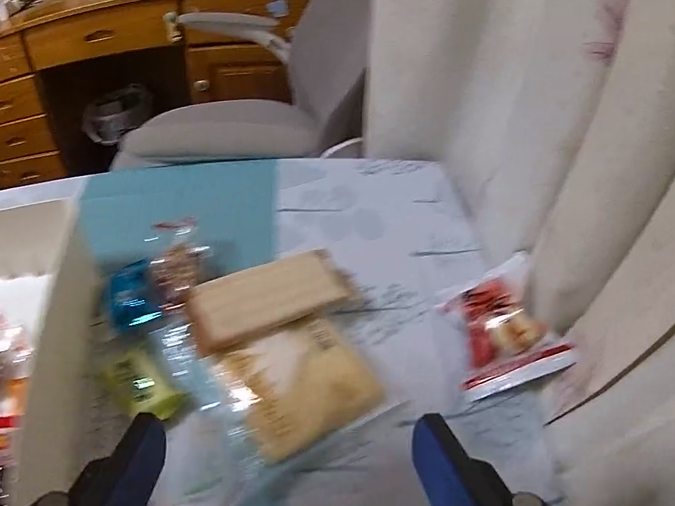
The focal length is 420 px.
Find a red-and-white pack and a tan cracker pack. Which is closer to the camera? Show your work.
Red-and-white pack: at (506, 333), depth ~ 28.1 cm
Tan cracker pack: at (267, 292), depth ~ 31.1 cm
Compare the depths: 28.1 < 31.1
Closer to the camera: red-and-white pack
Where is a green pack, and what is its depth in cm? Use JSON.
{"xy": [141, 384], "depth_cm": 29.2}
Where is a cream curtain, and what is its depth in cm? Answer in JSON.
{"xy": [628, 146], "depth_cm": 16.7}
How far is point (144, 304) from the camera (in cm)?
31.9
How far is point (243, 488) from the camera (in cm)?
26.8
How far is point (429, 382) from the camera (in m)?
0.315
